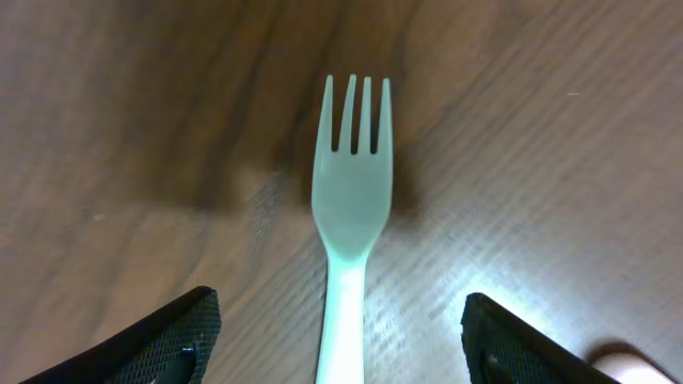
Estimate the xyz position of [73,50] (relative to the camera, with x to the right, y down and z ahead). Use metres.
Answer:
(-0.087, -0.046, 0.113)

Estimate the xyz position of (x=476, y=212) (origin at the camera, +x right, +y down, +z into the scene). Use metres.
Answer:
(0.046, 0.008, 0.116)

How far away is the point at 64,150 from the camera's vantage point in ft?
0.397

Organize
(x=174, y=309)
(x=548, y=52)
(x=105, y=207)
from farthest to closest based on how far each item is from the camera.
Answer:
(x=105, y=207) > (x=548, y=52) > (x=174, y=309)

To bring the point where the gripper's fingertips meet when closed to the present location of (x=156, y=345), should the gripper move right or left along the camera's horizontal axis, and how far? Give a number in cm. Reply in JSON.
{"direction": "left", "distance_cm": 3.5}

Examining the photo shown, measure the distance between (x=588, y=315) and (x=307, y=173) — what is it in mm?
111

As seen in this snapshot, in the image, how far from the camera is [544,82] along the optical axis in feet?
0.346

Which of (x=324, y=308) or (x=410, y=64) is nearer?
(x=410, y=64)

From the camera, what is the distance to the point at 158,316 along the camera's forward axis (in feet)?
0.253

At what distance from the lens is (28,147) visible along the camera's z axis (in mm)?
122

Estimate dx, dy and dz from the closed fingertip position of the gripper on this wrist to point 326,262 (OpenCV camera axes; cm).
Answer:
(-0.4, -0.9, 3.0)

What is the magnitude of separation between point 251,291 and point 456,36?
11.1 centimetres

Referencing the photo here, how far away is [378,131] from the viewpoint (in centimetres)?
11.1

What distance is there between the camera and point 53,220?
0.128 meters

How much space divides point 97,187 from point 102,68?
0.135 feet

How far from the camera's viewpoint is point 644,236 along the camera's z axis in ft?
0.375

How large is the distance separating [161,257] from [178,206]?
0.072ft

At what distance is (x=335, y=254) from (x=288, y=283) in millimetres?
21

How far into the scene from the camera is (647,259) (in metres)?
0.116

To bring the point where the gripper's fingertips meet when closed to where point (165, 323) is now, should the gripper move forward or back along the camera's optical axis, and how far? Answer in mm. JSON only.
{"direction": "back", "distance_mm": 21}

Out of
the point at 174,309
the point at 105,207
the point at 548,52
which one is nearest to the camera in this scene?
the point at 174,309

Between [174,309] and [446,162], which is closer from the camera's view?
[174,309]

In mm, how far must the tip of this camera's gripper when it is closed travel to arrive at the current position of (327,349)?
45

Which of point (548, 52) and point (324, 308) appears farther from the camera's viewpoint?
point (324, 308)

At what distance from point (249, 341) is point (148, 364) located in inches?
2.95

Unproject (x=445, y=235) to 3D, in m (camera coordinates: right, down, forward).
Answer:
(0.037, 0.015, 0.119)

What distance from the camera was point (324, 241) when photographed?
12.1 cm
